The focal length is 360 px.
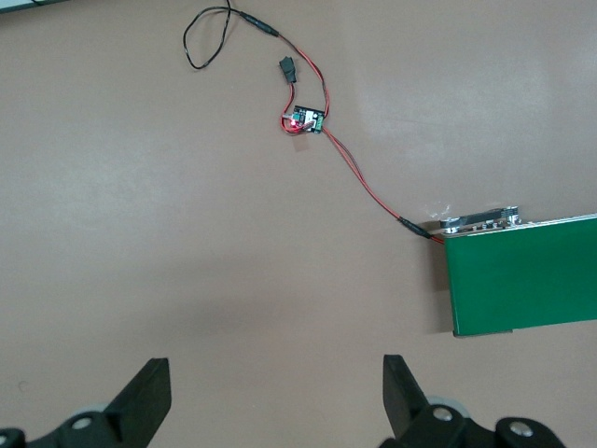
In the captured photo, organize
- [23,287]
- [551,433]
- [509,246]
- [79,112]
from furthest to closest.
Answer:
[23,287], [79,112], [509,246], [551,433]

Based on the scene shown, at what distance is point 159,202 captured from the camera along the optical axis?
61.4 cm

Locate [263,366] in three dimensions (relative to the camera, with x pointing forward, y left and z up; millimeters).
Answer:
(636, 67, -244)

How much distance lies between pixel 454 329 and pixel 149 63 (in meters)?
0.638

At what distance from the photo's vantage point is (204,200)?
608 millimetres

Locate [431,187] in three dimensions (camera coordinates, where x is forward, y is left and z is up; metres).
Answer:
(0.577, -0.208, 0.065)

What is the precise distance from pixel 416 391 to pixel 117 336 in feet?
2.178

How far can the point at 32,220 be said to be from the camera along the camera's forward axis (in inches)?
24.99

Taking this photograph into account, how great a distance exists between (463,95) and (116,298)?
674mm

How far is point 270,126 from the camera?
584 mm

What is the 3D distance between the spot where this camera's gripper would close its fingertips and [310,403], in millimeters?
536

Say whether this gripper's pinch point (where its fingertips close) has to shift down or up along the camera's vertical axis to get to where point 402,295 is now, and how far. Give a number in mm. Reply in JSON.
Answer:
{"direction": "down", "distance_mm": 50}

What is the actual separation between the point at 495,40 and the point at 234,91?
41.0cm

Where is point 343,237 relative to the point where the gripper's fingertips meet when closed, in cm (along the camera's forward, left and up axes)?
(43.4, -8.0, 4.7)

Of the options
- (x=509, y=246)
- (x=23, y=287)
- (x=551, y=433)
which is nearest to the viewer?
(x=551, y=433)

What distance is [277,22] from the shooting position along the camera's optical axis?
564 millimetres

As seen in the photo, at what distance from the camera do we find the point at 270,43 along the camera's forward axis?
56.8 centimetres

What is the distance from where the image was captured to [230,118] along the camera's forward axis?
587 millimetres

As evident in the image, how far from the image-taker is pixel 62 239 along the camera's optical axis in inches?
25.00

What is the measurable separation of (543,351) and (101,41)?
2.926 ft

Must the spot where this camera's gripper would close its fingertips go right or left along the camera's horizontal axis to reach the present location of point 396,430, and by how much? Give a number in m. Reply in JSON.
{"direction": "right", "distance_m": 0.044}

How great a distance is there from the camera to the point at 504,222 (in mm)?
534

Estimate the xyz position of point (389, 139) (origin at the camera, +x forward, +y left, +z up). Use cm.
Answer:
(57.3, -14.0, 14.1)

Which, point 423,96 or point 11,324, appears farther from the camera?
point 11,324

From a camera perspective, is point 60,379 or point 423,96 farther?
point 60,379

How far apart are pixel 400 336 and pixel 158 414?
53.6 cm
